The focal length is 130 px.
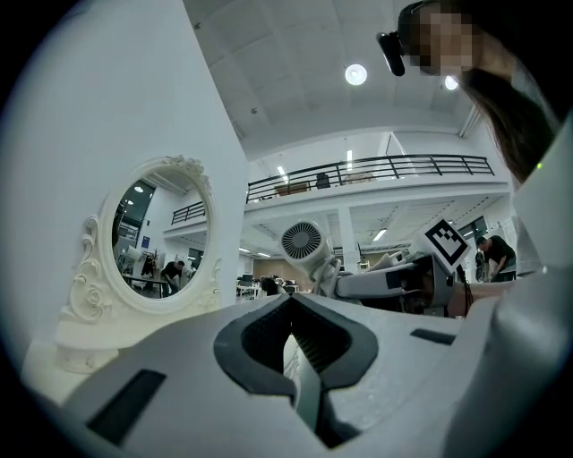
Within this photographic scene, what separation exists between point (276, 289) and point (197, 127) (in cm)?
184.6

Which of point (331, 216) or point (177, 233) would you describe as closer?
point (331, 216)

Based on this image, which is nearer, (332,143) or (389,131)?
(389,131)

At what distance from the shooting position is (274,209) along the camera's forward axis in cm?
312.4

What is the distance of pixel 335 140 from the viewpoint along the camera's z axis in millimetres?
4120

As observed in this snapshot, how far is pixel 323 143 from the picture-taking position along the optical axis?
426.9 cm

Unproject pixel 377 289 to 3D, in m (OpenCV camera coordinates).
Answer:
(0.104, 0.071, 0.133)

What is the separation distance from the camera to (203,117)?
0.618 m

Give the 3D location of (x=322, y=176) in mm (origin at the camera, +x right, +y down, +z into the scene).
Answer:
(909, -1340, 3341)

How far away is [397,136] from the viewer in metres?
2.943

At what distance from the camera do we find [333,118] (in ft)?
11.053

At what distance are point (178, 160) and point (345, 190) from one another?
2763 millimetres

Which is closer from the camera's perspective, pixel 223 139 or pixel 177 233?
pixel 223 139

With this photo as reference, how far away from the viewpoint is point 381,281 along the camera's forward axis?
0.433 ft

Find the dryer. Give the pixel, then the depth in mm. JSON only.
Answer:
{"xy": [303, 242], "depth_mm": 177}

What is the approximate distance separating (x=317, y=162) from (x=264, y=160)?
209.6 cm

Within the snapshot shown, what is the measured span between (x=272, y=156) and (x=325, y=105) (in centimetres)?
259.5

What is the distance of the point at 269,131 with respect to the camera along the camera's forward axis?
4.087 metres
